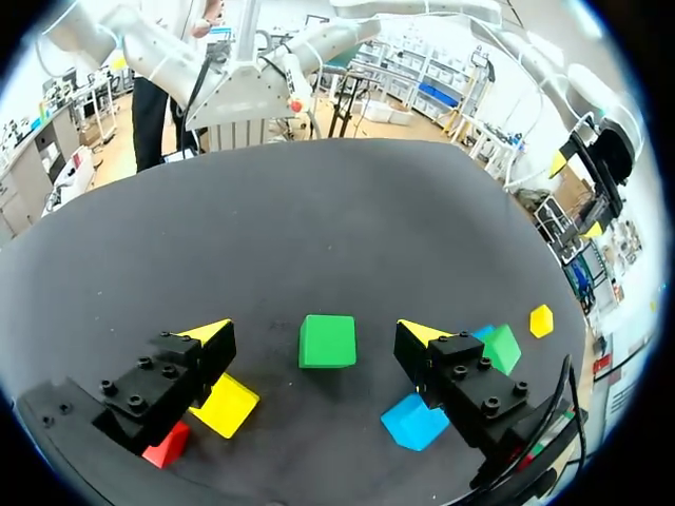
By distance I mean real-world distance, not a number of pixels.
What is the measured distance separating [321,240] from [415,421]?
164 millimetres

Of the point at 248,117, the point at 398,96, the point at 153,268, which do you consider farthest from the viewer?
the point at 398,96

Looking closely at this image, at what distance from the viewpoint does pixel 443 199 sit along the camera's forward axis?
0.982 ft

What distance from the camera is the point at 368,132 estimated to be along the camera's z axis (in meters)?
2.379

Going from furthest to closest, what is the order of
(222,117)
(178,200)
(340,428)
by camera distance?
(222,117) → (178,200) → (340,428)

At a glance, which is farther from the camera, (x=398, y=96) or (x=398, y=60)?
(x=398, y=96)

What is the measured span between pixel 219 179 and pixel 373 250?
181mm

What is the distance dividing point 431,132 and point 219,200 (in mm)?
4063

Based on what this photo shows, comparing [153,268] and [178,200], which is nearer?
[153,268]

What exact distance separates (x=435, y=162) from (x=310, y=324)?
1.309 ft

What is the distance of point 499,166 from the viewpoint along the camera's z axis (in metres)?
2.240

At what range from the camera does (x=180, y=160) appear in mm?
229

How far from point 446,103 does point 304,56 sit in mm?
4308

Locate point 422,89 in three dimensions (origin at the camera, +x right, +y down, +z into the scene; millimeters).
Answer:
(2076, -3253, 3451)

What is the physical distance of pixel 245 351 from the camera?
5.15 inches

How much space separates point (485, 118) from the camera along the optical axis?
2.759m

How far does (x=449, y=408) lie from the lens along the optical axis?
0.048 metres

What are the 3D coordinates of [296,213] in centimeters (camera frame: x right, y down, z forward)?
(-2.5, -3.1, 21.4)

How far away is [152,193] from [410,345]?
27.0 centimetres

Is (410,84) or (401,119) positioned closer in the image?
(401,119)

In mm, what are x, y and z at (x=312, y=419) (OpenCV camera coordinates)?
(-6, 113, 112)

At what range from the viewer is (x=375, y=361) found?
5.69 inches

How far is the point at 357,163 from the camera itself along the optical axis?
0.974 ft
